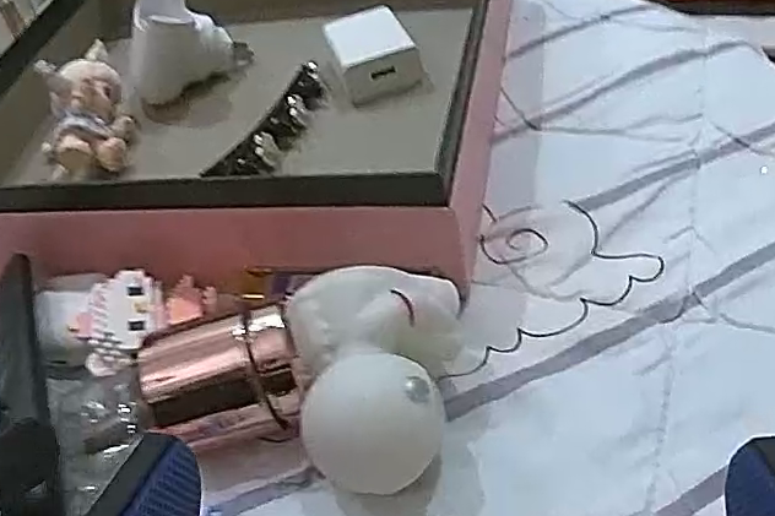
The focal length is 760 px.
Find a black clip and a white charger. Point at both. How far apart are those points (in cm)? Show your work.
Black clip: at (276, 130), depth: about 35.7 cm
White charger: at (369, 54), depth: about 36.7 cm
Offset in the image plane: about 5.9 cm
Depth offset = 36.7 - 35.7 = 1.0 cm
Straight-line distance = sqrt(offset in the image plane^2 + depth offset^2) = sqrt(5.9^2 + 1.0^2) = 6.0 cm
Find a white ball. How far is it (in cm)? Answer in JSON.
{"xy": [375, 423], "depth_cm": 21.2}
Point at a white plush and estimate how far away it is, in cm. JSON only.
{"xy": [375, 320], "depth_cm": 23.0}
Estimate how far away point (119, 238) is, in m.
0.287
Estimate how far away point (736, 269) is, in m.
0.277
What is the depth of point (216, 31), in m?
0.399
